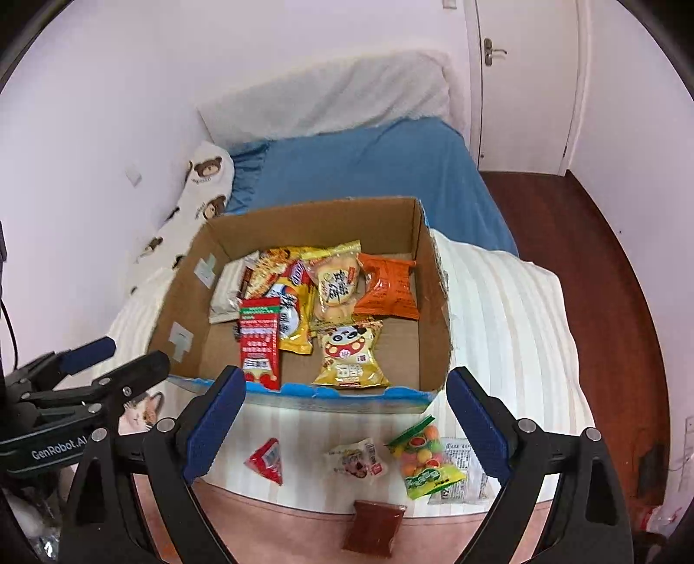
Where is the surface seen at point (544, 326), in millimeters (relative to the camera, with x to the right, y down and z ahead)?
(289, 45, 311)

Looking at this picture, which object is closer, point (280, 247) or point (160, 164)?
point (280, 247)

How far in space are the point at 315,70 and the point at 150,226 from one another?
121.3 centimetres

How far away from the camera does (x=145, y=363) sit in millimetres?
109

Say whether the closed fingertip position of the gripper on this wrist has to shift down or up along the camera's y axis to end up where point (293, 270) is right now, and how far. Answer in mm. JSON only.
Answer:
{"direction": "up", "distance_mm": 72}

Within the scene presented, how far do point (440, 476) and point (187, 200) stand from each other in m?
1.490

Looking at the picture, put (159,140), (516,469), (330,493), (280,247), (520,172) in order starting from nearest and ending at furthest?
(516,469)
(330,493)
(280,247)
(159,140)
(520,172)

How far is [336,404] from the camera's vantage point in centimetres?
23.9

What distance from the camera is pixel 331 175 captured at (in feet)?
3.724

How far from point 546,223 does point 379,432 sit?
1695mm

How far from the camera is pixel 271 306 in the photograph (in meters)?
0.341

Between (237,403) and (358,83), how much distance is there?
160.9 cm

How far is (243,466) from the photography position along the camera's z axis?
0.286 m

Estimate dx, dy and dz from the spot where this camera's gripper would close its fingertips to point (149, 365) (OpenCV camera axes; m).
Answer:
(-0.107, 0.002, -0.018)

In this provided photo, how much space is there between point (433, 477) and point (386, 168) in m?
1.125

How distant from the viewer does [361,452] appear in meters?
0.270

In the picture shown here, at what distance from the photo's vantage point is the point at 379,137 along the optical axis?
1.223 meters

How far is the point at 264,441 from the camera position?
0.976 feet

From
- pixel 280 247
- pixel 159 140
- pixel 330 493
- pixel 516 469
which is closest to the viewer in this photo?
pixel 516 469

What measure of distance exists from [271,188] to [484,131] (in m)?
1.412

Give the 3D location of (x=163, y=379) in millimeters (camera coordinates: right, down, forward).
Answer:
(-105, 49, 122)

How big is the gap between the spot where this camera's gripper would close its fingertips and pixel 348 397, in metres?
0.095

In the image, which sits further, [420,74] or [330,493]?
[420,74]

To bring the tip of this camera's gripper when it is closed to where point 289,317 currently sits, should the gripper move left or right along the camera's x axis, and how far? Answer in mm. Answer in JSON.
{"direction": "left", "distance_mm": 75}

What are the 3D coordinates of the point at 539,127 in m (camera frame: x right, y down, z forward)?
(1.332, -1.158, 1.204)

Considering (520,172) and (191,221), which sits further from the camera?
(520,172)

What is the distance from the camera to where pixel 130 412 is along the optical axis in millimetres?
329
